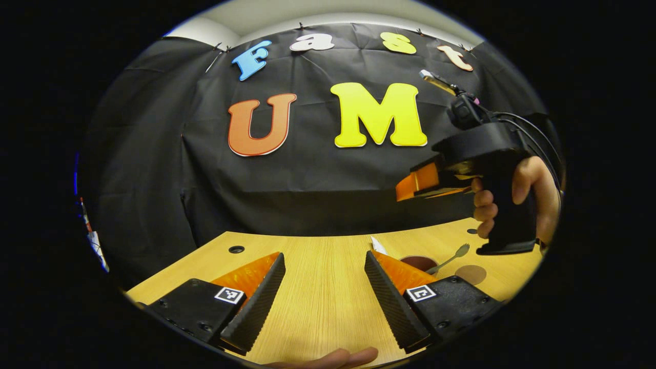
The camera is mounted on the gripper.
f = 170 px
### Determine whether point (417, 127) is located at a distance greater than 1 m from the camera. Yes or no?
No

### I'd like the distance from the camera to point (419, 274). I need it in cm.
Somewhere near 9.0 cm.

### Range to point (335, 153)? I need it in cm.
I'd estimate 53.3 cm.

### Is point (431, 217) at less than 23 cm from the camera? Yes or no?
No

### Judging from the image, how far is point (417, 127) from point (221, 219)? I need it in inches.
Just about 34.1 in.

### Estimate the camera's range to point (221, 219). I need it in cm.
57.3 cm or so.

